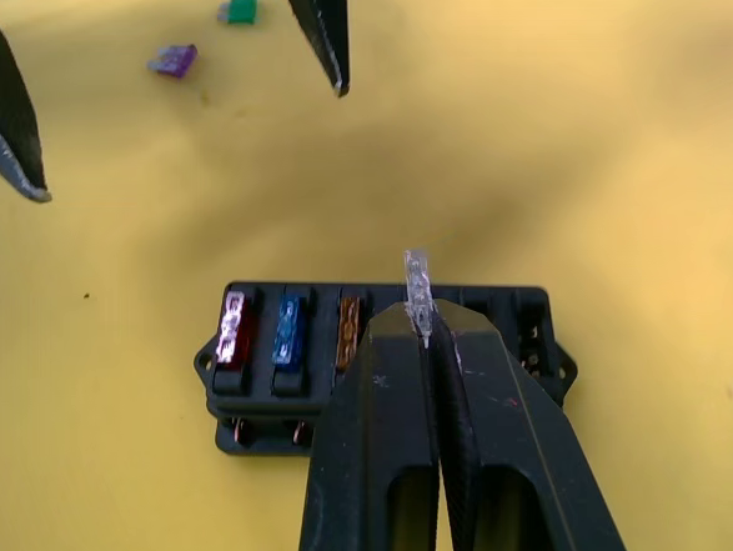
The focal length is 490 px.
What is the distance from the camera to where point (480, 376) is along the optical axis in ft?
0.225

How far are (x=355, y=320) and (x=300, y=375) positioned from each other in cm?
2.0

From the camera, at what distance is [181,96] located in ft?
0.695

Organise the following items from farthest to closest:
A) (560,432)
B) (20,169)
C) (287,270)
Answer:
(287,270) > (20,169) > (560,432)

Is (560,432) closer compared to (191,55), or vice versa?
(560,432)

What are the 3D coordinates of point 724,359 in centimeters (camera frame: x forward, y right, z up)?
(14.5, 10.9, -2.5)

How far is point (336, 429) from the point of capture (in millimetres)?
63

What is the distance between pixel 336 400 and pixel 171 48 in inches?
8.46

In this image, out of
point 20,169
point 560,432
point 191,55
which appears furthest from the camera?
point 191,55

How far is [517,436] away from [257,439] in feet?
0.306

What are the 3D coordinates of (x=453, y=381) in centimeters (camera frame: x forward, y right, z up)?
(7.0, 1.2, -1.5)

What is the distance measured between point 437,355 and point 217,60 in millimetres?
196

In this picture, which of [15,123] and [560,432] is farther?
[15,123]

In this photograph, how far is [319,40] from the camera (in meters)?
0.121

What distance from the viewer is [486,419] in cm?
6.3

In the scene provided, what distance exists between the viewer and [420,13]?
0.232 m

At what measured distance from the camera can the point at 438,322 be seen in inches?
3.38

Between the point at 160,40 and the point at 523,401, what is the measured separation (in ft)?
0.789

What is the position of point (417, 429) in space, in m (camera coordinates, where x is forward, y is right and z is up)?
(0.061, 0.006, -0.019)

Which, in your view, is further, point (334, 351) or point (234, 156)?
point (234, 156)

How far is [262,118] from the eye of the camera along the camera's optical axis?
20.3 centimetres

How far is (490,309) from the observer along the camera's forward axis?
13.3cm
